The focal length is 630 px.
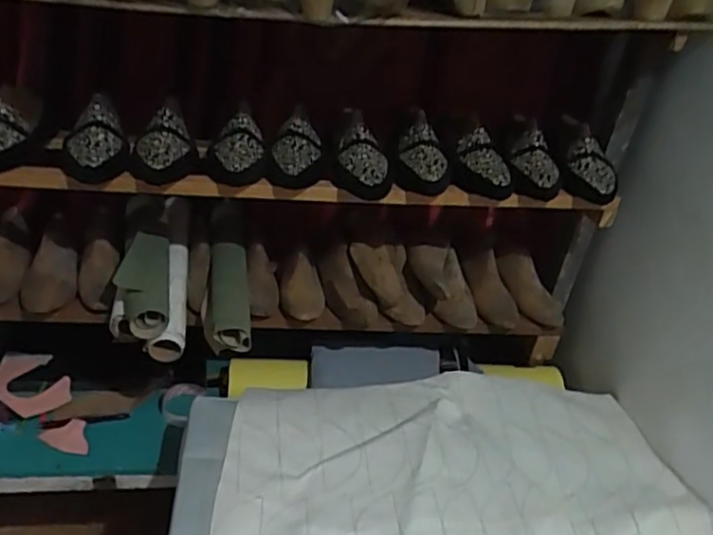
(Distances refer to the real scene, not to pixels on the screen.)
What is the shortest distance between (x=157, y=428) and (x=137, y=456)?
67 millimetres

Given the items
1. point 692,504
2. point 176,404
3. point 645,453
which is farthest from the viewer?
point 176,404

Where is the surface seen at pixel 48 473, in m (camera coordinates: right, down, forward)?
(-0.469, 0.314, 0.949)

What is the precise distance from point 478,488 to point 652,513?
0.231m

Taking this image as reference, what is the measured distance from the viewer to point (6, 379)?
1.077m

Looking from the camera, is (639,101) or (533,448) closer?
(533,448)

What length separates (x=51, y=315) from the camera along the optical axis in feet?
3.080

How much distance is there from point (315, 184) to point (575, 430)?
0.550 meters

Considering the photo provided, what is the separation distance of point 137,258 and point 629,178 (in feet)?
2.697

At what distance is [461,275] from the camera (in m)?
1.131

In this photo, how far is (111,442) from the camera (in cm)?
100.3

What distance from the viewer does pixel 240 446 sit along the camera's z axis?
0.852m

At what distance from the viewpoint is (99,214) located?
1.090 m

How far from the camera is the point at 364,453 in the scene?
2.846 ft

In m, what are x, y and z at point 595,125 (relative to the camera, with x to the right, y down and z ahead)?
(0.440, -0.261, 1.178)

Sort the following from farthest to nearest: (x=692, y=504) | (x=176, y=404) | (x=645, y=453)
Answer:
(x=176, y=404), (x=645, y=453), (x=692, y=504)

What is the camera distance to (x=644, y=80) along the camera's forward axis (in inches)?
39.88

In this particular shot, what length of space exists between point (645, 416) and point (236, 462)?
64.0 cm

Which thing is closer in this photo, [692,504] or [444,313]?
[692,504]

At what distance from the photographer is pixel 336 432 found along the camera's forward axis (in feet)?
2.948

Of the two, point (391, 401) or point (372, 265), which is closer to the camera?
point (391, 401)

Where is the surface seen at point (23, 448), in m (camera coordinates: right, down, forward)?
(-0.526, 0.285, 0.981)

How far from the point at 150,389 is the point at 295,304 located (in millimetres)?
353
